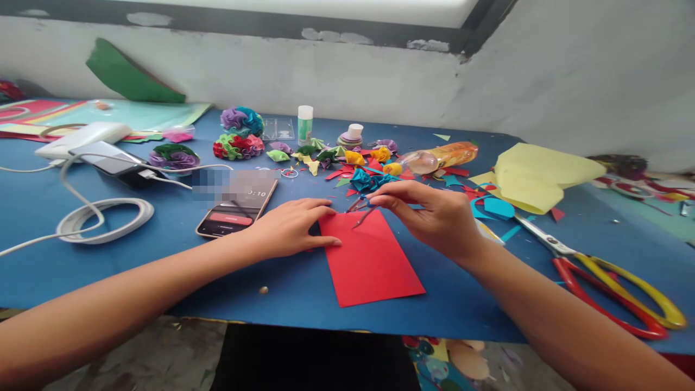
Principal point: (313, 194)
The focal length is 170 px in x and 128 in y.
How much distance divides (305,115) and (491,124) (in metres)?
0.583

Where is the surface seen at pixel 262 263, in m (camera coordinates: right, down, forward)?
(-0.067, 0.121, 0.226)

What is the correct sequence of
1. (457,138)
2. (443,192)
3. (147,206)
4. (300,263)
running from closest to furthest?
(443,192) → (300,263) → (147,206) → (457,138)

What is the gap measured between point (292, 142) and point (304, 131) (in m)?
0.071

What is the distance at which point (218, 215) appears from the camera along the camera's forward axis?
252 millimetres

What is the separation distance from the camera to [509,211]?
28.8 centimetres

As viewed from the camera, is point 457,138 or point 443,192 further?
point 457,138

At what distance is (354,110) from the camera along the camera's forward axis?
0.513 meters

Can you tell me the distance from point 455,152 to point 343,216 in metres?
0.277

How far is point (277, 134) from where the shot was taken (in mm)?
432

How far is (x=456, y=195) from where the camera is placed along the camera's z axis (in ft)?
0.492

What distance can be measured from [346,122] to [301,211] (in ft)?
1.650

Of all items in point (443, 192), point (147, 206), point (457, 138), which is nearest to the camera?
point (443, 192)

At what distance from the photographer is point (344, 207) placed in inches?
11.46

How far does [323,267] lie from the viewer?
222mm

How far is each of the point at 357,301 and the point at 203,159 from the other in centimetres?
40.7

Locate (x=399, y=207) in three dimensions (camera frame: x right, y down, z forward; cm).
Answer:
(8.5, 1.9, 17.1)

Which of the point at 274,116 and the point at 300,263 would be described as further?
the point at 274,116

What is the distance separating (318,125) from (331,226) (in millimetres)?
476

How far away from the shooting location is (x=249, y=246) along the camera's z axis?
0.175 meters

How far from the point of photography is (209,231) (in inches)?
9.28

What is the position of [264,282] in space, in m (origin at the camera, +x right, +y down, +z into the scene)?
(-0.060, 0.144, 0.210)
